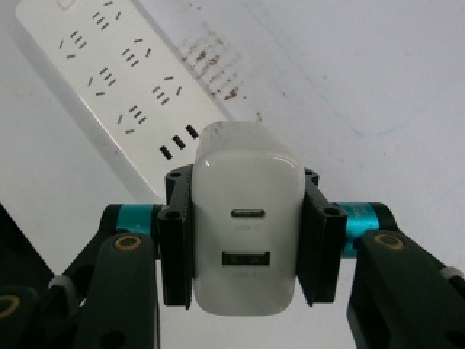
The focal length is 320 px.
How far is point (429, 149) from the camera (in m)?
0.27
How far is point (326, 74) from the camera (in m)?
0.28
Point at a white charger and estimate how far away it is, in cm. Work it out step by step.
Pixel: (247, 176)
Edges: (193, 218), (300, 218)
Size in the image = 300 − 193 = 107 px
True size ≈ 3.0 cm
Depth = focal length × true size / size in the image = 320 × 3.0 / 107 = 9.0 cm
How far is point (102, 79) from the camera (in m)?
0.27
